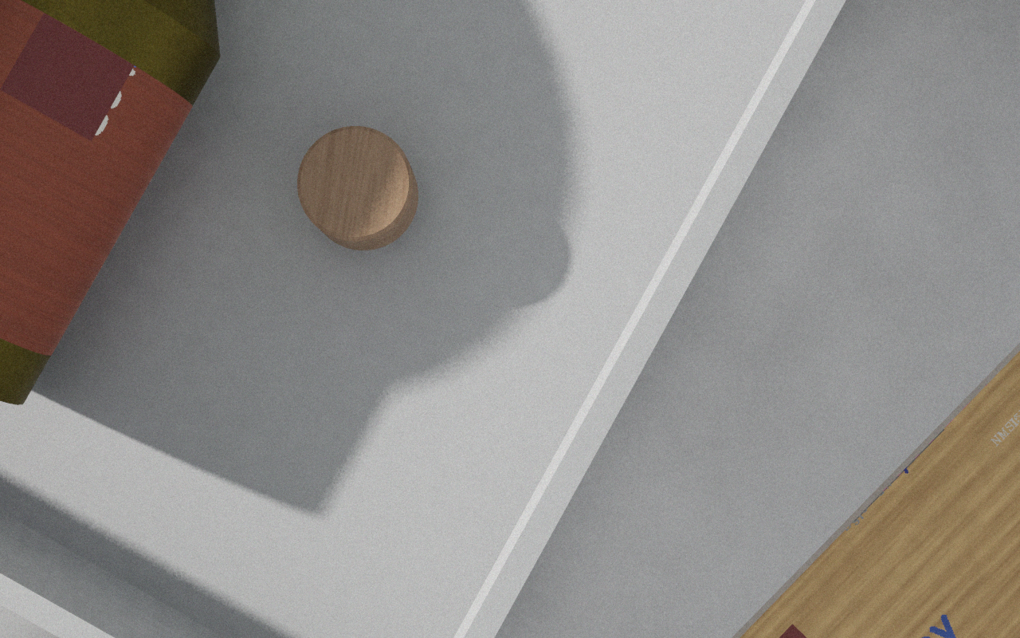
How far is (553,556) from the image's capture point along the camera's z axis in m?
0.52

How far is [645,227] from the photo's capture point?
0.52 m

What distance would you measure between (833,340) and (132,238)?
20.1cm

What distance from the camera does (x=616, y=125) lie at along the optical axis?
1.719ft

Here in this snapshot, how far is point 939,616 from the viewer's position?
4.371 ft

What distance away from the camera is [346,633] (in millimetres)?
517

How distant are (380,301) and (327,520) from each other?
0.207ft

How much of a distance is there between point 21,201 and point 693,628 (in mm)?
218

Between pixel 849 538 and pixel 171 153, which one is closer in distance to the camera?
pixel 171 153

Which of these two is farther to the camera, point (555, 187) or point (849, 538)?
point (849, 538)

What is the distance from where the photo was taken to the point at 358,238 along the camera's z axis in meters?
0.49

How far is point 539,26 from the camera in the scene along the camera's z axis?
0.53 metres

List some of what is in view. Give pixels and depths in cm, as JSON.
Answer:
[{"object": "cylinder", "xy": [358, 187], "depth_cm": 49.3}]

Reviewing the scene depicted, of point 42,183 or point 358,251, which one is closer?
point 42,183

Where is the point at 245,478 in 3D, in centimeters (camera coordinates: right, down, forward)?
(-7.5, 4.5, 51.9)

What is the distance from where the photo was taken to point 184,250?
1.714ft

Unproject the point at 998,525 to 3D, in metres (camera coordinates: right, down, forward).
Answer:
(0.354, 0.149, 1.335)

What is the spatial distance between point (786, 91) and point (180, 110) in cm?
15.8
